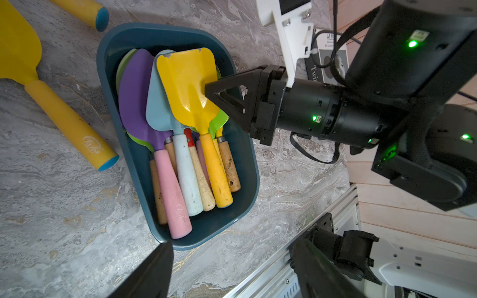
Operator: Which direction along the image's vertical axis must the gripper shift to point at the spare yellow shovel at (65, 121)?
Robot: up
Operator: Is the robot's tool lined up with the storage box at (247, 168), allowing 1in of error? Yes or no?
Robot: no
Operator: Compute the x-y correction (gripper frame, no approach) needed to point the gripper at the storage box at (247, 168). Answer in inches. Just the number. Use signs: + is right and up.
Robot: (0.9, -2.2)
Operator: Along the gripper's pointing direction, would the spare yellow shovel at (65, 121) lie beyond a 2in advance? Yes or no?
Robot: yes
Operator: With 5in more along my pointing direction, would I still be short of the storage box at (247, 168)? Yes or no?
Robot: yes
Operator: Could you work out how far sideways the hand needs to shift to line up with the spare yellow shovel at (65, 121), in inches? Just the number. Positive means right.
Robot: -6.8
